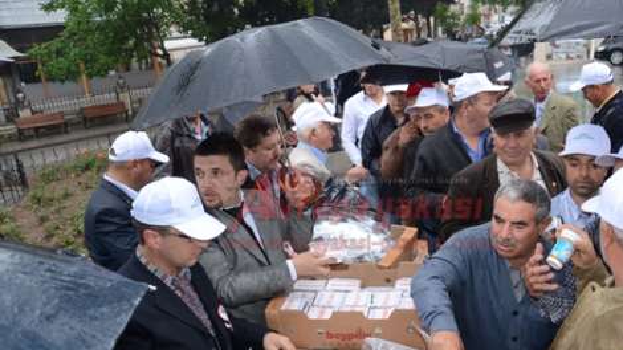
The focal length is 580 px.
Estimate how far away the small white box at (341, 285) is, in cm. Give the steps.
Edges: (326, 284), (361, 285)
True span ≈ 17.9 cm
Apparent span = √((361 − 326)² + (285 − 284)²) = 35 px
Distance = focal length × true span / apparent span = 580 × 17.9 / 35 = 296.6 cm
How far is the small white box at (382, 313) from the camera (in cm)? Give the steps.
Edges: (367, 313), (392, 313)
True span ≈ 11.4 cm
Apparent span = 392 − 367 = 25 px
Distance = focal length × true span / apparent span = 580 × 11.4 / 25 = 264.5 cm
